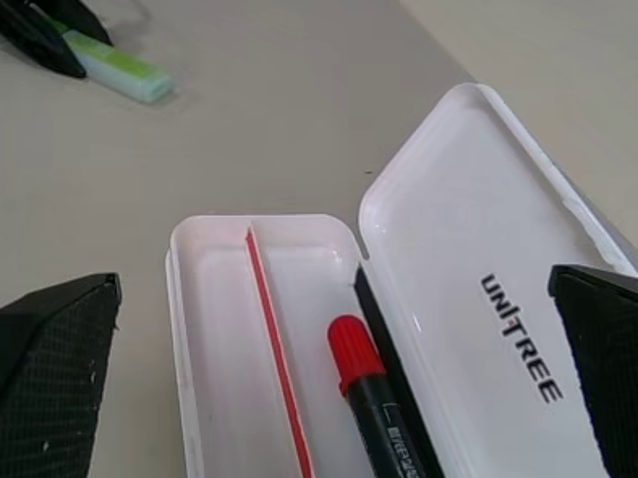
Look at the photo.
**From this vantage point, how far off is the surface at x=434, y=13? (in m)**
Roughly 0.583m from the viewpoint.

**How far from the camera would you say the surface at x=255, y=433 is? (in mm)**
248mm.

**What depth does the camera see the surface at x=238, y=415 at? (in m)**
Its depth is about 0.252m.

